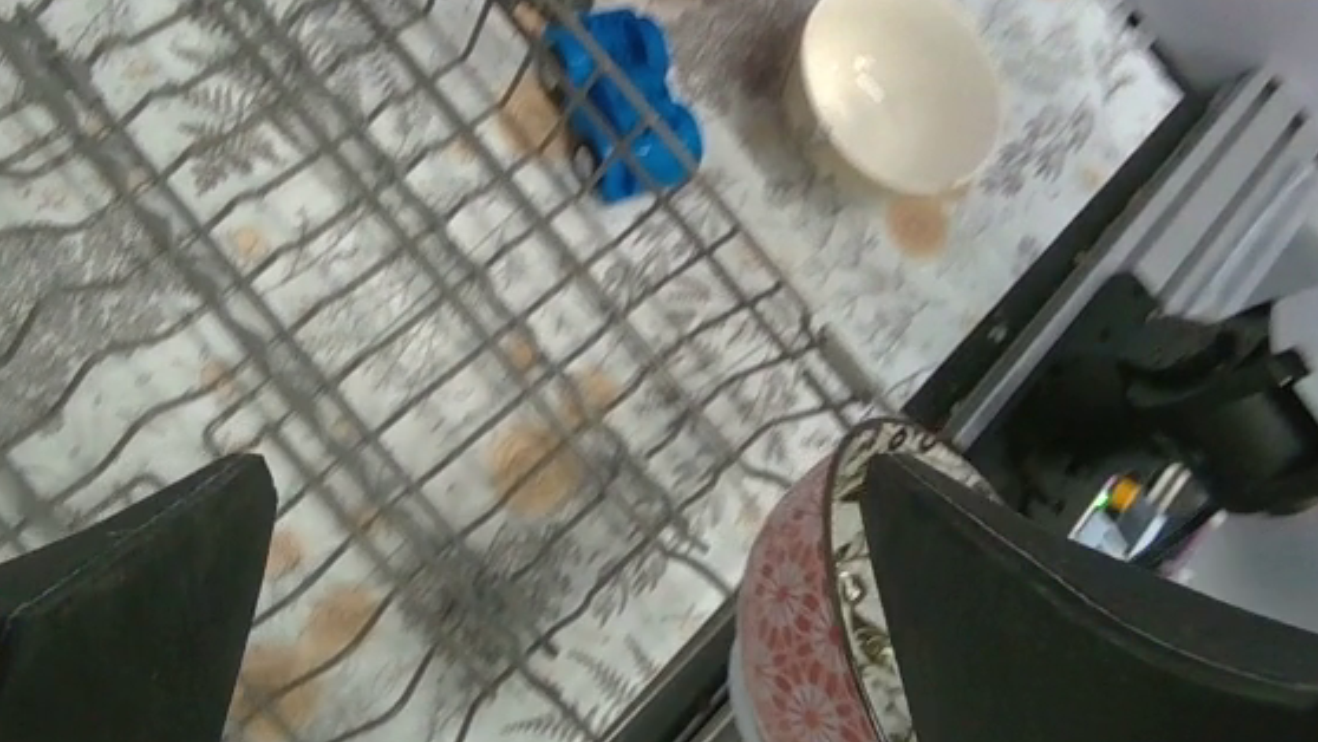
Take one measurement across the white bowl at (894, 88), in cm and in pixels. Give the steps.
Physical size: about 11.4 cm
Edge pixels: (811, 15), (990, 150)
Size in the image = sqrt((990 - 811)^2 + (150 - 15)^2) = 224 px
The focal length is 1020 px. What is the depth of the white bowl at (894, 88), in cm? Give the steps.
Depth = focal length * physical size / size in the image = 1020 * 11.4 / 224 = 51.9 cm
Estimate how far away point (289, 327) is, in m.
0.445
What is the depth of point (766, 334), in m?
0.519
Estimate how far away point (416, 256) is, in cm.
46.3
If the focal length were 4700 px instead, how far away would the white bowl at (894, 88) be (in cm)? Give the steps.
Depth = focal length * physical size / size in the image = 4700 * 11.4 / 224 = 239.2 cm
